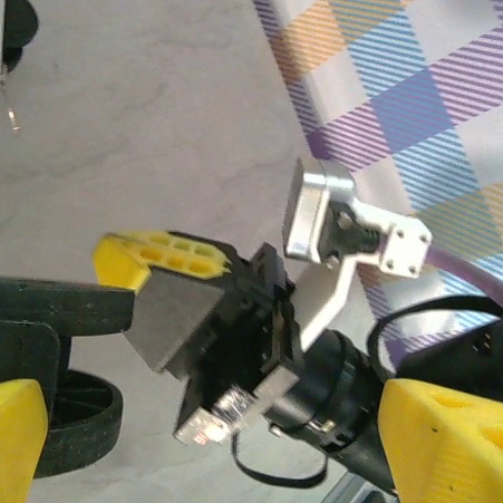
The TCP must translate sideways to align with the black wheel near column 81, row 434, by 3.1 centimetres to the left.
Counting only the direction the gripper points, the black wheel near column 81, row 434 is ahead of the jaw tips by 0.6 centimetres.
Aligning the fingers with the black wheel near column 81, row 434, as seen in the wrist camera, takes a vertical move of 1.7 centimetres down.
